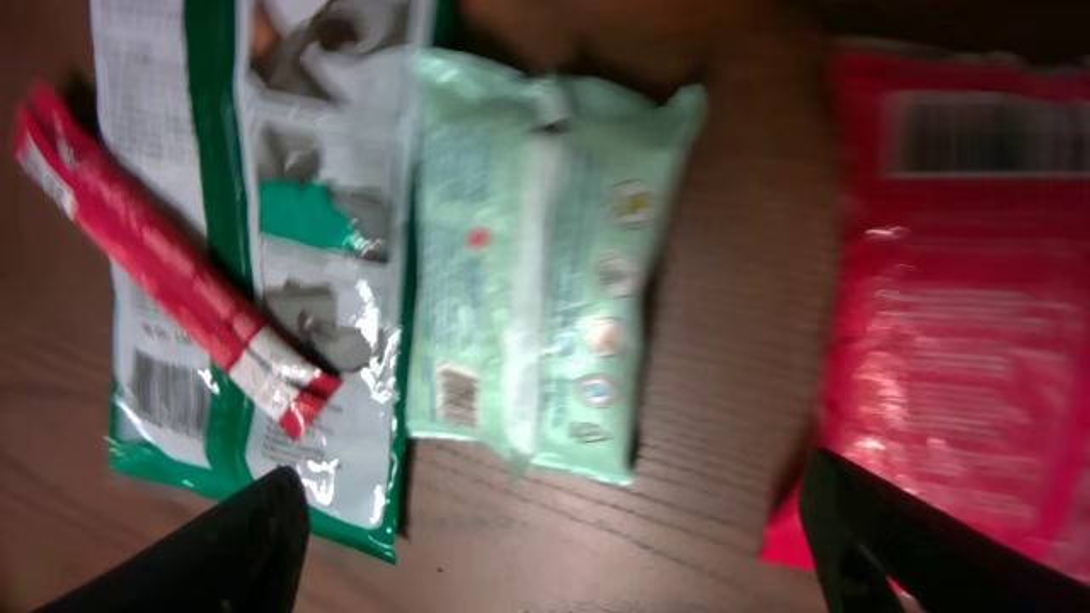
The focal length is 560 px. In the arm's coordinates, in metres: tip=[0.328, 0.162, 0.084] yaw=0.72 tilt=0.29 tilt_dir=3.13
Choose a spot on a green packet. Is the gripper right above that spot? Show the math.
Green packet: pixel (554, 152)
Spot straight below the gripper: (593, 366)
Gap right in the image ≈ -0.012 m
Gap up in the image ≈ 0.061 m
Image right, in the arm's axes = (cos(yaw), sin(yaw)) = (cos(0.72), sin(0.72)) = (0.752, 0.659)
Image up, in the arm's axes = (-sin(yaw), cos(yaw)) = (-0.659, 0.752)
Move = gap right × image right + gap up × image up = -0.012 × (0.752, 0.659) + 0.061 × (-0.659, 0.752) = (-0.049, 0.038) m
Goal = tip + move = (0.328, 0.162) + (-0.049, 0.038) = (0.279, 0.200) m
Distance to move = √((-0.049)² + 0.038²) = 0.062 m
Lined up (within 0.02 m)? 0.062 ≥ 0.02, so no
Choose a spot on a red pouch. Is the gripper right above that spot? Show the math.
Red pouch: pixel (956, 414)
Spot straight below the gripper: (593, 366)
Gap right in the image ≈ 0.093 m
Gap up in the image ≈ -0.003 m
Image right, in the arm's axes = (cos(yaw), sin(yaw)) = (cos(0.72), sin(0.72)) = (0.752, 0.659)
Image up, in the arm's axes = (-sin(yaw), cos(yaw)) = (-0.659, 0.752)
Move = gap right × image right + gap up × image up = 0.093 × (0.752, 0.659) + (-0.003) × (-0.659, 0.752) = (0.072, 0.059) m
Goal = tip + move = (0.328, 0.162) + (0.072, 0.059) = (0.400, 0.221) m
Distance to move = √(0.072² + 0.059²) = 0.093 m
Lined up (within 0.02 m)? 0.093 ≥ 0.02, so no
